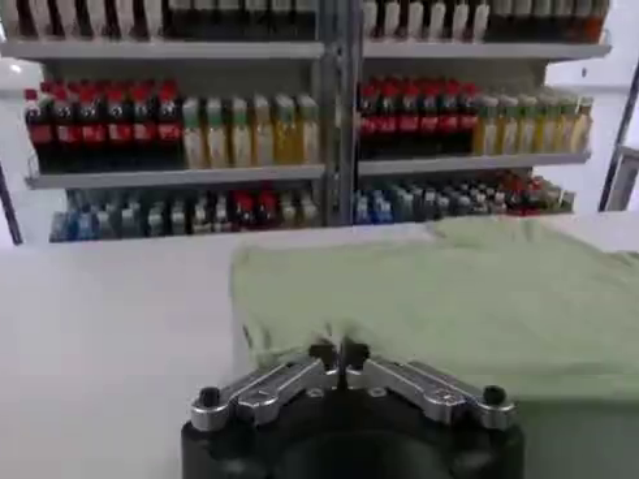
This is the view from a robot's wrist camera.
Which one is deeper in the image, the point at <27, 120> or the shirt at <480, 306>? The point at <27, 120>
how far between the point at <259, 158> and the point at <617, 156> 4.0 ft
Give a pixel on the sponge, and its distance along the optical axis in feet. No sponge visible
